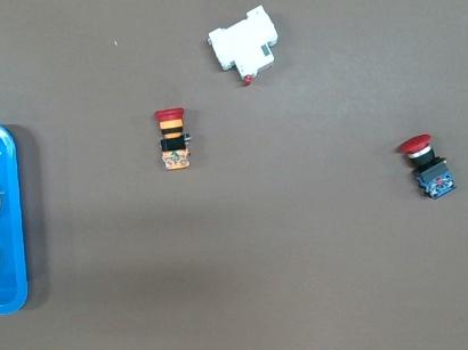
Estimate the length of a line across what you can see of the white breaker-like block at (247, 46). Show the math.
True size ≈ 7.5 cm
Opposite edges: (220, 62), (275, 31)
Size in the image = √((275 - 220)² + (62 - 31)²) = 63 px
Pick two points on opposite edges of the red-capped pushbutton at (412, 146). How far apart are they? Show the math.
True size ≈ 3.6 cm
Opposite edges: (403, 152), (430, 138)
Size in the image = √((430 - 403)² + (152 - 138)²) = 30 px
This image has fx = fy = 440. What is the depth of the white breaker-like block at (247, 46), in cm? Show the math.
Distance from the camera = focal length · true size / size in the image = 440 · 7.5 / 63 = 52.4 cm
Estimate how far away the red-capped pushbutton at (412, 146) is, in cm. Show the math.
Distance from the camera = focal length · true size / size in the image = 440 · 3.6 / 30 = 52.8 cm
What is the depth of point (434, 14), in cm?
54.9
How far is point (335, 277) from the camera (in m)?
0.604
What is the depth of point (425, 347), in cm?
60.9
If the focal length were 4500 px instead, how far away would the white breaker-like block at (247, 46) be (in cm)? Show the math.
Distance from the camera = focal length · true size / size in the image = 4500 · 7.5 / 63 = 535.7 cm
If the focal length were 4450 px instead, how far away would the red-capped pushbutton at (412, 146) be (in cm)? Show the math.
Distance from the camera = focal length · true size / size in the image = 4450 · 3.6 / 30 = 534.0 cm
